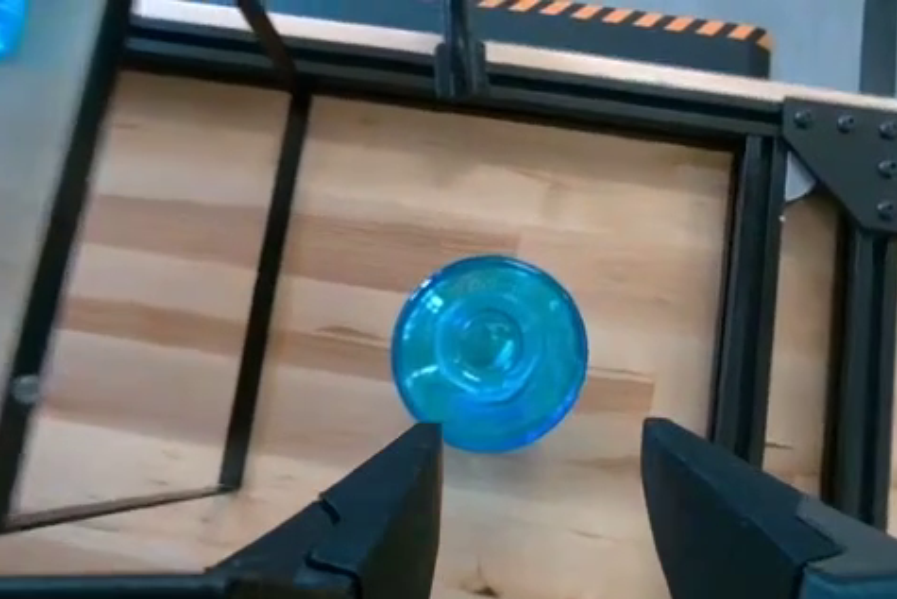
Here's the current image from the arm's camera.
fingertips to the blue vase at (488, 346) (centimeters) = 10.5
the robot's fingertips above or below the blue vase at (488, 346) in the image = below
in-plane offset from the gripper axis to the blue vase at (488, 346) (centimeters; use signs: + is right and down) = [-1.0, 2.1]
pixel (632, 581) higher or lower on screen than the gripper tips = lower
